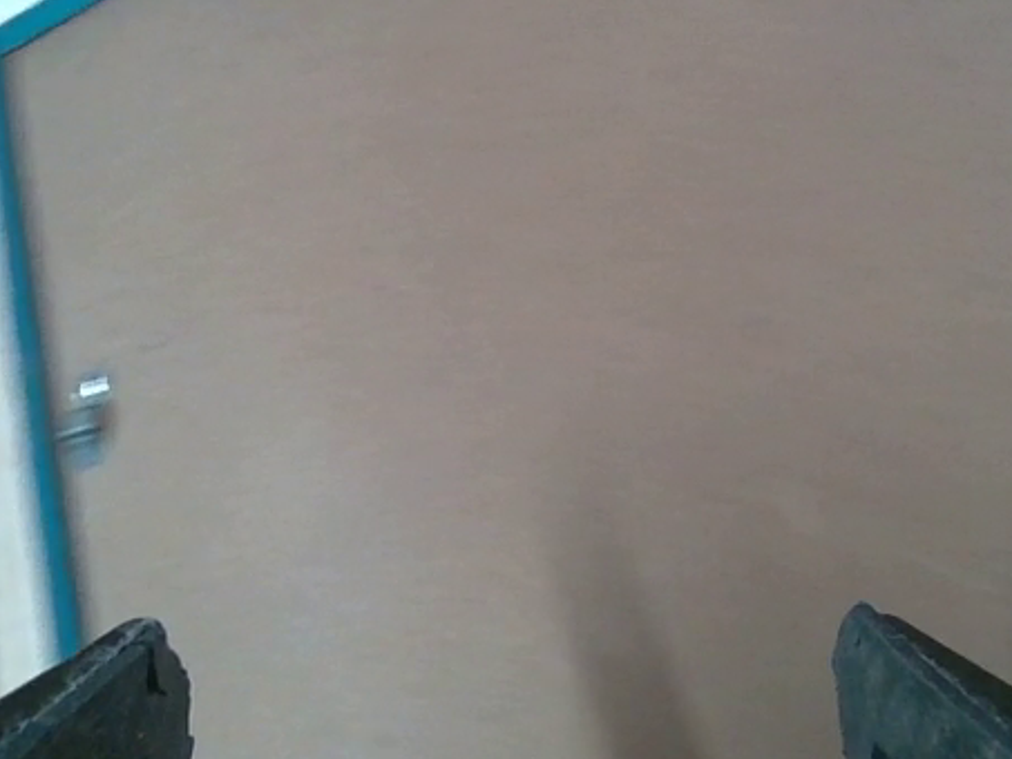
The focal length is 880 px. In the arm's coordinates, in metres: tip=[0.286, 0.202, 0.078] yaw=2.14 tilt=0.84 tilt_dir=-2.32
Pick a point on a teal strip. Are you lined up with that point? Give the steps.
Teal strip: pixel (25, 344)
Spot straight below the gripper: (607, 675)
Error right in the image ~ -0.137 m
Error up in the image ~ 0.076 m
Image right, in the arm's axes = (cos(yaw), sin(yaw)) = (cos(2.14), sin(2.14)) = (-0.539, 0.842)
Image up, in the arm's axes = (-sin(yaw), cos(yaw)) = (-0.842, -0.539)
Move = error right * image right + error up * image up = -0.137 * (-0.539, 0.842) + 0.076 * (-0.842, -0.539) = (0.010, -0.156) m
Goal = tip + move = (0.286, 0.202) + (0.010, -0.156) = (0.296, 0.046) m
Length of the move = sqrt(0.010**2 + (-0.156)**2) = 0.156 m
Lined up (within 0.02 m)? 0.156 >= 0.02, so no
